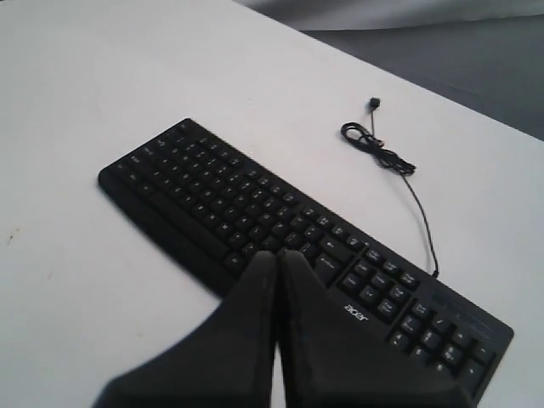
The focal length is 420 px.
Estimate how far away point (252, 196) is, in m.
0.462
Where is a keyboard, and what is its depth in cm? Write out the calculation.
Location: (212, 207)
Opposite edges: (126, 155), (485, 389)
Span in pixels = √((485 - 126)² + (389 - 155)²) = 429 px
Physical span ≈ 43.2 cm
Depth = focal length · physical span / span in pixels = 420 · 43.2 / 429 = 42.3 cm
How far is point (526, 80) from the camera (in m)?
0.800
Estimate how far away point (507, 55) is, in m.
0.799
